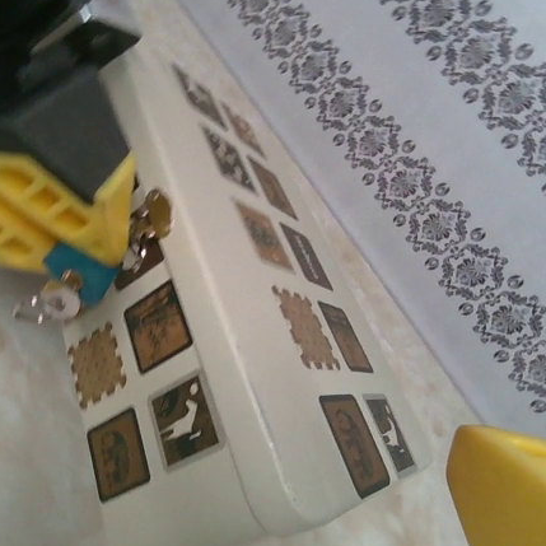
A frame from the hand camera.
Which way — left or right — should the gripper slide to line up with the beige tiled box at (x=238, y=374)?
right

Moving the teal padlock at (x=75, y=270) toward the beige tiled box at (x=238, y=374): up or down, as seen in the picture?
down

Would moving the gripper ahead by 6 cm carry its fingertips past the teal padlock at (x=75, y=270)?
no

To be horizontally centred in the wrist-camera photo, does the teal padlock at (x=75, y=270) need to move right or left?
right

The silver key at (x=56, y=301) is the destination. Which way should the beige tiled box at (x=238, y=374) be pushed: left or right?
left

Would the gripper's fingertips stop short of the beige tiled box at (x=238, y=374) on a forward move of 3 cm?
yes

